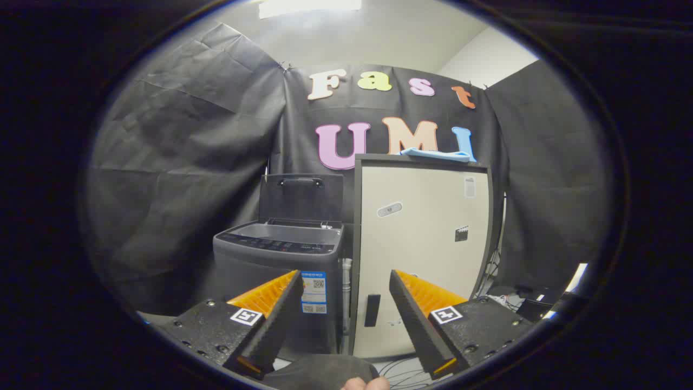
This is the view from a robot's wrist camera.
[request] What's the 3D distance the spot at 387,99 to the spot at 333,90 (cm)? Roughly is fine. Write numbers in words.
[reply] Thirty-five centimetres
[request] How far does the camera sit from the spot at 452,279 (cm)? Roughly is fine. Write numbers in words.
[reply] Thirty-seven centimetres
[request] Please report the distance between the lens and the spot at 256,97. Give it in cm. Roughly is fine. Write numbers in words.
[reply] Seventy centimetres
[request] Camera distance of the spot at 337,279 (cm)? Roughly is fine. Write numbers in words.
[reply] Forty-four centimetres
